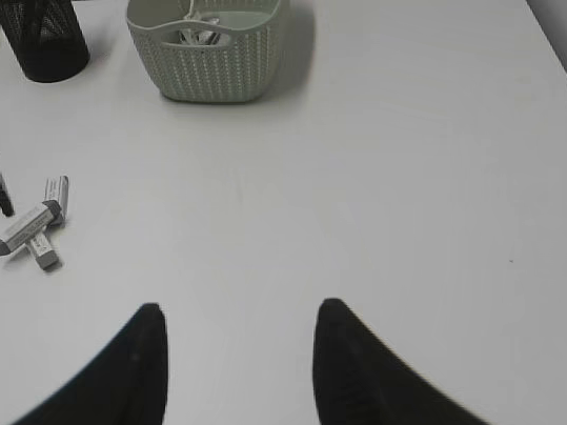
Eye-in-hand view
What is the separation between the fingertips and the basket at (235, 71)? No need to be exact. 410 mm.
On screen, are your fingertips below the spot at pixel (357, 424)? No.
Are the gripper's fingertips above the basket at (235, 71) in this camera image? No.
